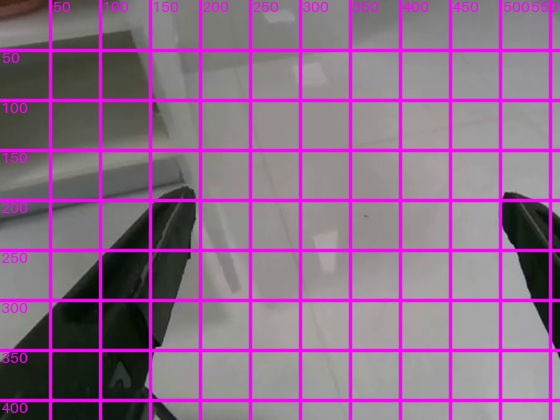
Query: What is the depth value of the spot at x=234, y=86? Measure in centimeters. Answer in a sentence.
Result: The estimated depth of the spot at x=234, y=86 from the camera is 125.8 cm.
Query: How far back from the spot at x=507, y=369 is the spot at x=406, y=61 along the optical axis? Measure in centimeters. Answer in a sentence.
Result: From the camera, the spot at x=406, y=61 is more distant than the spot at x=507, y=369 by 62.1 cm.
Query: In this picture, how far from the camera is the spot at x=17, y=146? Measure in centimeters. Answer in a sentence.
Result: The depth of the spot at x=17, y=146 is 95.9 cm.
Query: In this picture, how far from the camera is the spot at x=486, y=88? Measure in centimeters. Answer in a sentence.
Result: In this image, the depth of the spot at x=486, y=88 is roughly 115.4 cm.
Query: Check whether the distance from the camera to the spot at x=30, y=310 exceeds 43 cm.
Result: yes
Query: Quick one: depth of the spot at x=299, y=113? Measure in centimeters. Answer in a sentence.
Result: The camera is separated from the spot at x=299, y=113 by 114.9 cm.
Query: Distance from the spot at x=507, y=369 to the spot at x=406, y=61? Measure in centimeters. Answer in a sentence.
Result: The estimated distance from the spot at x=507, y=369 to the spot at x=406, y=61 is 98.1 cm.
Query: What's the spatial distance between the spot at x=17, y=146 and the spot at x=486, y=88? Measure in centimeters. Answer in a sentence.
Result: A straight line from the spot at x=17, y=146 to the spot at x=486, y=88 would be 124.1 cm long.
